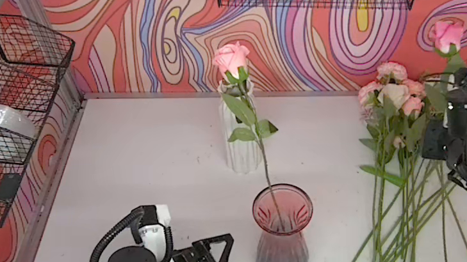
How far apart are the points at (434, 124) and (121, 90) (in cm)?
86.3
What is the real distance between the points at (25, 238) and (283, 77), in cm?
71.8
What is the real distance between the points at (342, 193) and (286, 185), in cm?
27.4
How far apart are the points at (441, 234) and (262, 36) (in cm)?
62.5
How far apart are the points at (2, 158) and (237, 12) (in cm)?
59.0
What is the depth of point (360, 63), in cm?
122.0
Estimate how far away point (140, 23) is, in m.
1.119
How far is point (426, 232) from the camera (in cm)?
97.3
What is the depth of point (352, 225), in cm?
98.7
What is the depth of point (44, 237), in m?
0.965
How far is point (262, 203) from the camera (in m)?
0.788
